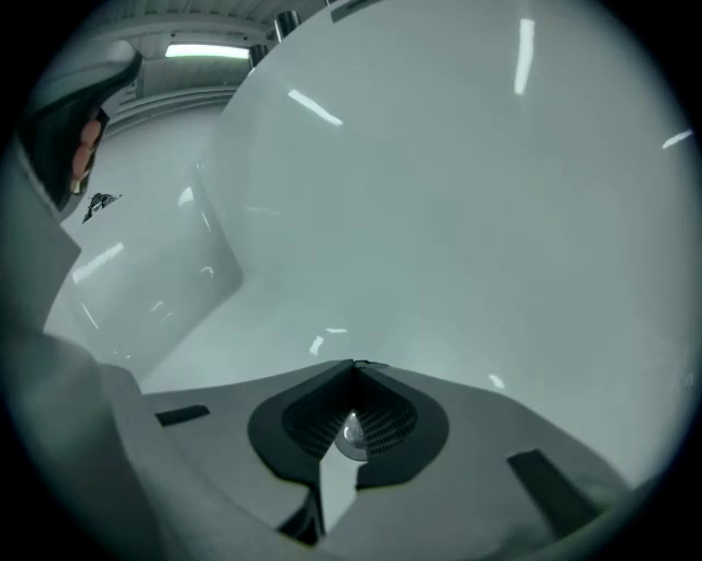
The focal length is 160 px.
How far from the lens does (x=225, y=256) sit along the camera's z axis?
405mm

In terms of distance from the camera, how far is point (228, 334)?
39.2cm

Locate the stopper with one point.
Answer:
(351, 432)

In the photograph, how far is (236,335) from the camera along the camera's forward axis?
1.288ft
